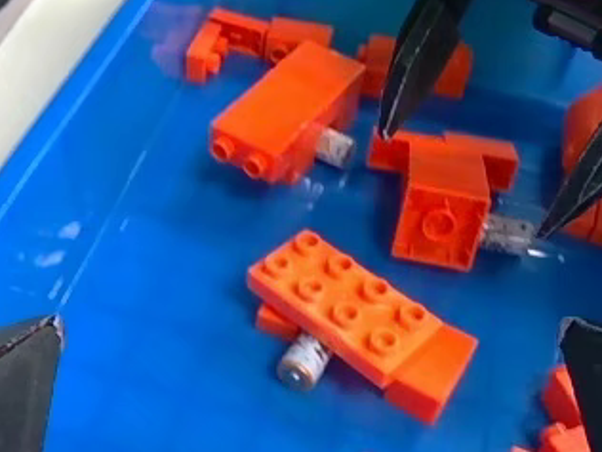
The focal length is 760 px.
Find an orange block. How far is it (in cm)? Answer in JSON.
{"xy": [442, 210], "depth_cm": 26.6}
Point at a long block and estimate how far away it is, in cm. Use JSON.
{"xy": [364, 317], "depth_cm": 24.0}
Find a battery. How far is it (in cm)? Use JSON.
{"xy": [509, 233], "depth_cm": 28.1}
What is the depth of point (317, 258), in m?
0.25
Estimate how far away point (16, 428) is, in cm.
8.4
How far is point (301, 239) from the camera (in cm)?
25.7
